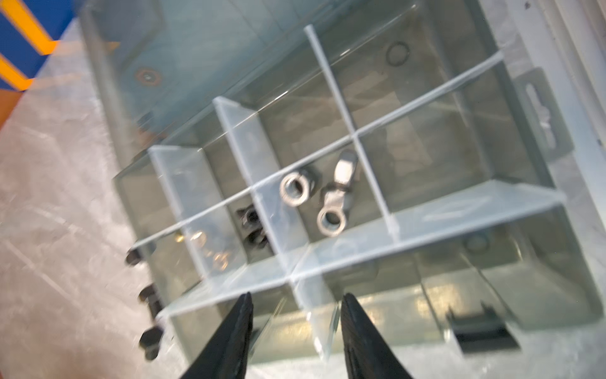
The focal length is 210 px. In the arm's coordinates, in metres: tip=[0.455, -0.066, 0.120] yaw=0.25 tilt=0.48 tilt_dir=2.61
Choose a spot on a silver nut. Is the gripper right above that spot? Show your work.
Silver nut: pixel (348, 162)
Going straight down, the gripper lands at: (320, 254)
Error right in the image: about 0.014 m
Error up in the image: about 0.056 m
Image right, in the arm's axes = (cos(yaw), sin(yaw)) = (cos(0.25), sin(0.25)) = (0.969, 0.247)
Image up, in the arm's axes = (-sin(yaw), cos(yaw)) = (-0.247, 0.969)
Move = error right * image right + error up * image up = 0.014 * (0.969, 0.247) + 0.056 * (-0.247, 0.969) = (0.000, 0.058) m
Target = tip + move = (0.455, -0.066) + (0.000, 0.058) = (0.455, -0.008) m
Distance to move = sqrt(0.000^2 + 0.058^2) = 0.058 m
Lined up (within 0.02 m)? 0.058 >= 0.02, so no
